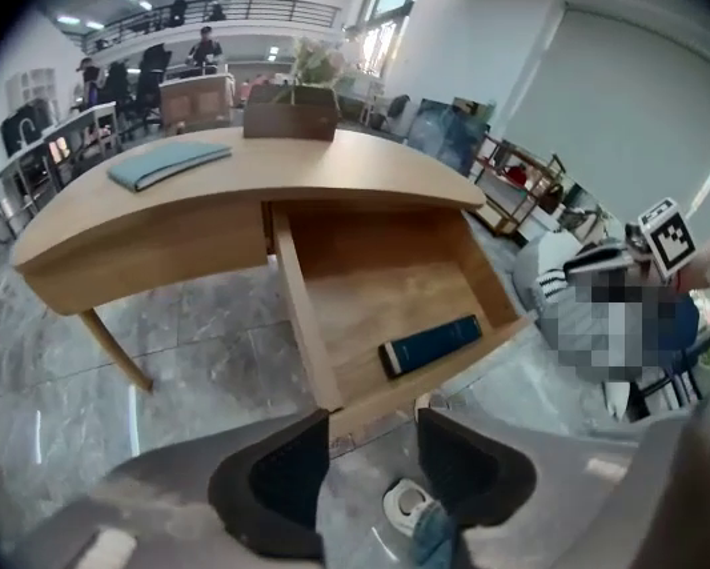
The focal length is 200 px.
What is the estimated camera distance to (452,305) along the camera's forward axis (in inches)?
12.60

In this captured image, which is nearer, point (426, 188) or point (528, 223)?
point (426, 188)

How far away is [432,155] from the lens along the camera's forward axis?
157.6cm

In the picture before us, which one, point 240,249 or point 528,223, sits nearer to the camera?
point 240,249

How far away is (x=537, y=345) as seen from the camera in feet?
2.273

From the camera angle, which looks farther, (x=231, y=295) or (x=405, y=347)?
(x=231, y=295)

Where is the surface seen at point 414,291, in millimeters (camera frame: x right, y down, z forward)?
(96, 10, 312)

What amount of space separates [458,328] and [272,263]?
0.671 m

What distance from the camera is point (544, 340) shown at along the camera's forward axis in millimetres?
725

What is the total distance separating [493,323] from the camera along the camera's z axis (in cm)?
31.7

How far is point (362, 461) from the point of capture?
1.163ft

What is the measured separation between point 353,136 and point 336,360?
0.589m

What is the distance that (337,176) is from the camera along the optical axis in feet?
0.792

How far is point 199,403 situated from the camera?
0.376m

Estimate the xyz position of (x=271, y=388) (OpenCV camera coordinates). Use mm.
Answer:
(-212, 252, 441)

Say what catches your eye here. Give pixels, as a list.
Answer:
- brown wooden box (289, 111)

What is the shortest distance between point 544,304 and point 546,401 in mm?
459

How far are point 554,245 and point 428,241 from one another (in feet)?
3.753
